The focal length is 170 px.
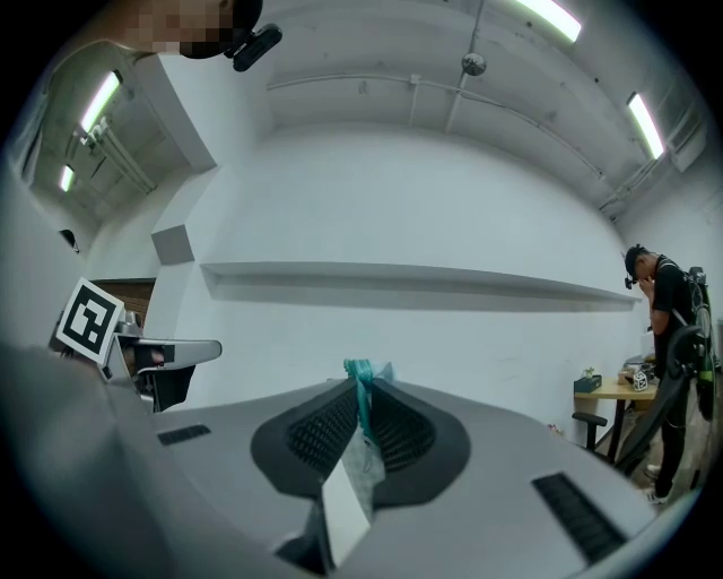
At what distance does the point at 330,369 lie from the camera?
697 mm

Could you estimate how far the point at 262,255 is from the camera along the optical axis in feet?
2.299

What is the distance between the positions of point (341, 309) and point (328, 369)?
274 mm

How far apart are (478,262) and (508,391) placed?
0.690 meters

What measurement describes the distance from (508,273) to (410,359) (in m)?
0.638

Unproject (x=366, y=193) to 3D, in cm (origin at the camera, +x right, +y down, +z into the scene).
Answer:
(1.3, -52.0, 83.0)

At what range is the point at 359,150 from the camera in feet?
3.263

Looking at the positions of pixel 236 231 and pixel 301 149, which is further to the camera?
pixel 301 149

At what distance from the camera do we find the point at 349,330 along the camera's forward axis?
29.56 inches

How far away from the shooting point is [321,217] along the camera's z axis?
2.525 feet

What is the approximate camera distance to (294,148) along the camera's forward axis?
102.9cm

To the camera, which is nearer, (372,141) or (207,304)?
(207,304)

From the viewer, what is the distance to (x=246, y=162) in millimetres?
995

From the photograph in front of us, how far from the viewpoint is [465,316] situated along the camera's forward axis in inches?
30.59

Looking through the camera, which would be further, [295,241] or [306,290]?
[306,290]

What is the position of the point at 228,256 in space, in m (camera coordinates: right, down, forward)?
(-0.666, -0.177, 0.702)

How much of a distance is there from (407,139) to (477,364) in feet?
5.374

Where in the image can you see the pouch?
[359, 383]
